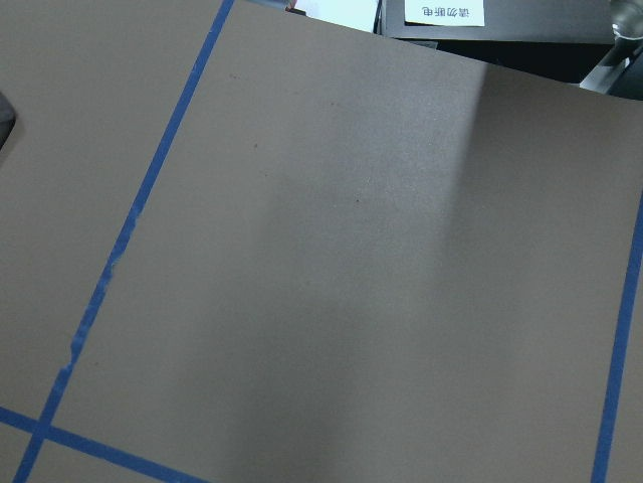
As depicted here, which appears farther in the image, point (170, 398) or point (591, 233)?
point (591, 233)

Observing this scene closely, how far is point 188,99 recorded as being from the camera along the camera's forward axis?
1.360 feet

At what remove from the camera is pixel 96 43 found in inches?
16.94

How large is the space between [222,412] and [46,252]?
196 mm

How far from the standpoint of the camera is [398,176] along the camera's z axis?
394 mm

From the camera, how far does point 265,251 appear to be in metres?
0.38

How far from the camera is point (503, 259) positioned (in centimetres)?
37.6

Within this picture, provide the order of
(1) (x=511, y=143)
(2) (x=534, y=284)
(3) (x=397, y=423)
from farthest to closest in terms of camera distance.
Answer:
(1) (x=511, y=143) → (2) (x=534, y=284) → (3) (x=397, y=423)

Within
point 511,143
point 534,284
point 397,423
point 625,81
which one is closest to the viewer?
point 397,423

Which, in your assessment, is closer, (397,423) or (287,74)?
(397,423)

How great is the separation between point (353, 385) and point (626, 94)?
16.41 inches

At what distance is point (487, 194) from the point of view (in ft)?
1.28

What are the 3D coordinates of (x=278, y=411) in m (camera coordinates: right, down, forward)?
(-0.033, 0.129, 0.351)

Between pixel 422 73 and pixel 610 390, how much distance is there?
0.30 m

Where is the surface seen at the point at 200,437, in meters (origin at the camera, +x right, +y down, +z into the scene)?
(-0.091, 0.147, 0.347)

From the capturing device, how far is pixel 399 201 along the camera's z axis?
0.39m

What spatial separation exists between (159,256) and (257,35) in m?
0.22

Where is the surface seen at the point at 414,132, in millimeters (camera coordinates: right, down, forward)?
(80, -93, 404)

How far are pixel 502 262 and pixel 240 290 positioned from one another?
0.697 feet

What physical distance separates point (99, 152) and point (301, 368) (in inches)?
9.98

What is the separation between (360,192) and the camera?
1.284ft

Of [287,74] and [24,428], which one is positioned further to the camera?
[287,74]

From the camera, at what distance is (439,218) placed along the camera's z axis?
0.39m
